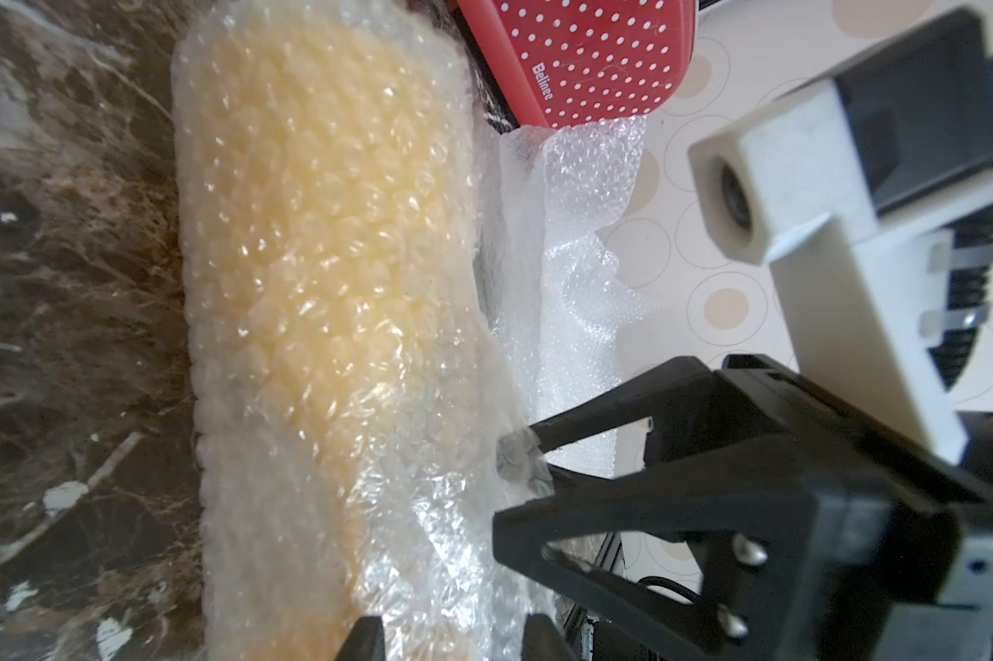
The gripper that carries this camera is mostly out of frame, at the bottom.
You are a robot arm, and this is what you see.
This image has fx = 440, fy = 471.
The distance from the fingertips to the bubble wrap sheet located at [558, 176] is 0.309 m.
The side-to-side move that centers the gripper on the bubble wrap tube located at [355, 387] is 0.025 m left.
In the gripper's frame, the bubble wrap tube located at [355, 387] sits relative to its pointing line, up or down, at 0.037 m up.
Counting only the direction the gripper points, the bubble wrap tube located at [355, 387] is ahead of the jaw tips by 0.039 m.
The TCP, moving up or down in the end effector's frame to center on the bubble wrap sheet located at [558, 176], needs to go 0.073 m up.
